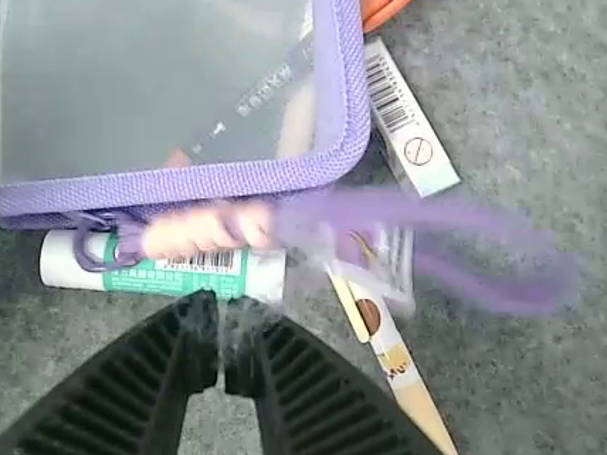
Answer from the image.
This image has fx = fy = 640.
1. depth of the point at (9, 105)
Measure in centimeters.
about 23.7 centimetres
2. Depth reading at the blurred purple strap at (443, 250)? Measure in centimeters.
about 24.0 centimetres
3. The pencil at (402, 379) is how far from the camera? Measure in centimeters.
about 21.9 centimetres
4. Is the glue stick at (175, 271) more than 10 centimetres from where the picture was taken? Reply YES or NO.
YES
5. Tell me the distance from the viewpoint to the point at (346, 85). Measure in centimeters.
about 20.9 centimetres
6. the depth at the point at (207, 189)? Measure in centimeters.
about 20.2 centimetres
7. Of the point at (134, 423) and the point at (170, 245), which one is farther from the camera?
the point at (170, 245)
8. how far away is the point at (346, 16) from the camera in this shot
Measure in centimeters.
about 21.5 centimetres
